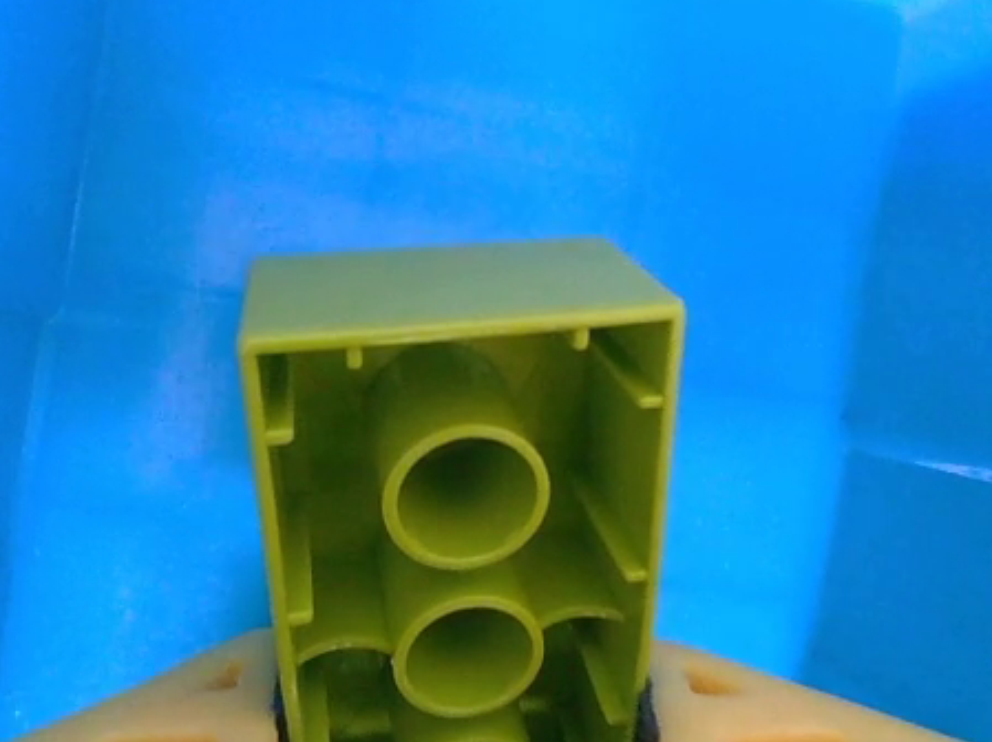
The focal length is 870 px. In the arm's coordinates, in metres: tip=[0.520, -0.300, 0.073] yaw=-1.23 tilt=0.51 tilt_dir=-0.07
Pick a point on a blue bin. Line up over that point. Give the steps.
Blue bin: at (87, 69)
Spot straight below the gripper: (467, 688)
Error right in the picture ≈ -0.045 m
Error up in the picture ≈ 0.077 m
Picture right, in the arm's axes = (cos(yaw), sin(yaw)) = (cos(-1.23), sin(-1.23)) = (0.334, -0.942)
Picture up, in the arm's axes = (-sin(yaw), cos(yaw)) = (0.942, 0.334)
Move = error right · picture right + error up · picture up = -0.045 · (0.334, -0.942) + 0.077 · (0.942, 0.334) = (0.058, 0.068) m
Goal = tip + move = (0.520, -0.300) + (0.058, 0.068) = (0.578, -0.232) m
Length of the move = √(0.058² + 0.068²) = 0.089 m
Lined up before moving (within 0.02 m)? 0.089 ≥ 0.02, so no
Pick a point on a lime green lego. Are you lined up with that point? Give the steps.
Lime green lego: at (460, 407)
Spot straight below the gripper: (467, 688)
Error right in the picture ≈ -0.005 m
Error up in the picture ≈ 0.031 m
Picture right, in the arm's axes = (cos(yaw), sin(yaw)) = (cos(-1.23), sin(-1.23)) = (0.334, -0.942)
Picture up, in the arm's axes = (-sin(yaw), cos(yaw)) = (0.942, 0.334)
Move = error right · picture right + error up · picture up = -0.005 · (0.334, -0.942) + 0.031 · (0.942, 0.334) = (0.028, 0.015) m
Goal = tip + move = (0.520, -0.300) + (0.028, 0.015) = (0.548, -0.285) m
Length of the move = √(0.028² + 0.015²) = 0.032 m
Lined up (within 0.02 m)? 0.032 ≥ 0.02, so no
